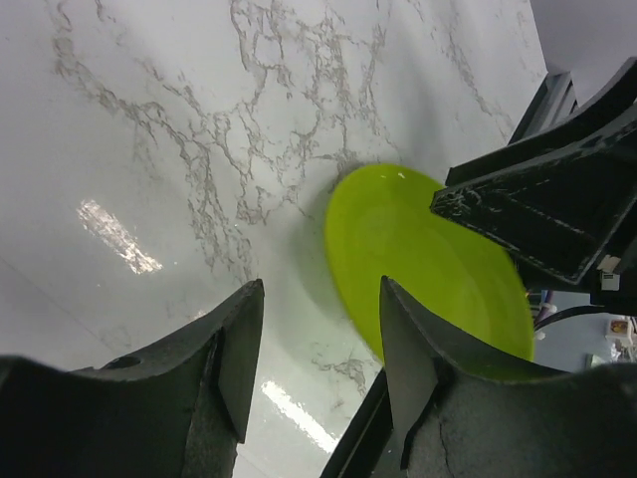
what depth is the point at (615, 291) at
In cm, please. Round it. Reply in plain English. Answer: The point at (615, 291) sits 28 centimeters from the camera.
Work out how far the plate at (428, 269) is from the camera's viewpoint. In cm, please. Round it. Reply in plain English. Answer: The plate at (428, 269) is at a depth of 25 centimeters.
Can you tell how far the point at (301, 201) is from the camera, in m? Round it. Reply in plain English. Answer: The estimated depth of the point at (301, 201) from the camera is 0.21 meters.
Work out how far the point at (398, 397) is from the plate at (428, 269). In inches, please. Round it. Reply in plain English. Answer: As the crow flies, the point at (398, 397) to the plate at (428, 269) is 6 inches.
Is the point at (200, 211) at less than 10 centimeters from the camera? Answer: no
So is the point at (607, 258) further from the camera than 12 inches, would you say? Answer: no
